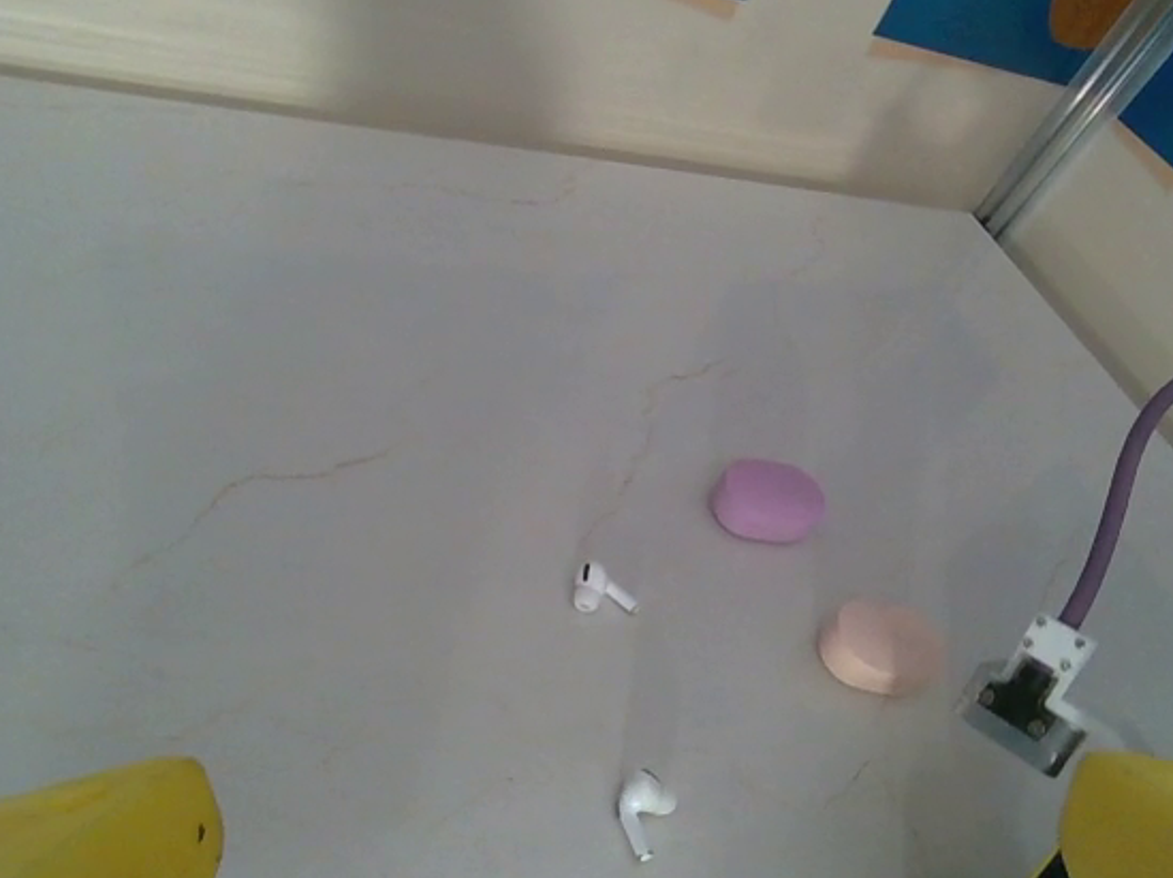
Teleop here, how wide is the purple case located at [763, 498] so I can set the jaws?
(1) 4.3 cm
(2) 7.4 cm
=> 1
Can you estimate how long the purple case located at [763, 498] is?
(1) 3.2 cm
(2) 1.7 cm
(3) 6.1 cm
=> 3
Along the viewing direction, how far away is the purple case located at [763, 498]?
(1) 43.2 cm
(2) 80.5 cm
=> 1
